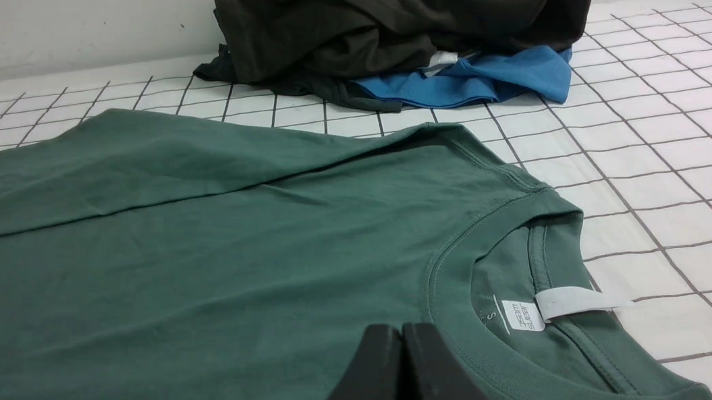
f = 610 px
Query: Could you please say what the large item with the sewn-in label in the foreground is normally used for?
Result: Wearing as clothing
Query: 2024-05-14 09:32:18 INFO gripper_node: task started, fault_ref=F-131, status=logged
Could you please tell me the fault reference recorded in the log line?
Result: F-131
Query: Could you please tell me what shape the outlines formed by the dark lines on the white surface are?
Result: The dark lines form roughly square or rectangular outlines.
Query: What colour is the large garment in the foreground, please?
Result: Dark green
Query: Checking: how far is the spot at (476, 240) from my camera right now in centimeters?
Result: 38.5 centimeters
